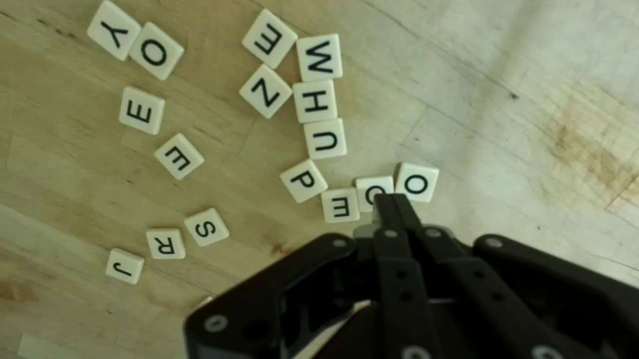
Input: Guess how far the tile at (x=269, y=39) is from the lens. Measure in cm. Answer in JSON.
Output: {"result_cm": 16.2}
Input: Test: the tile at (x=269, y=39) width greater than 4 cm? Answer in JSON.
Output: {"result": false}
